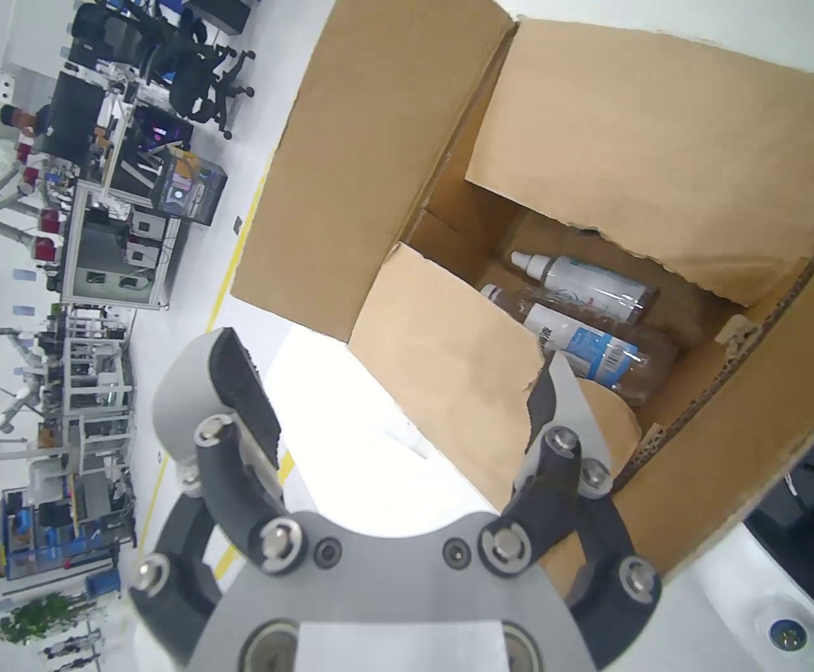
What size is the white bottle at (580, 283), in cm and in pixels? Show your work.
Actual size ~ 14.3 cm
Endpoints: (511, 258), (648, 308)
Apparent size = sqrt((648 - 511)**2 + (308 - 258)**2) = 146 px
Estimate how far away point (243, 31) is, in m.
2.49
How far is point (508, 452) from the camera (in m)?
0.20
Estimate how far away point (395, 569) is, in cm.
5.4
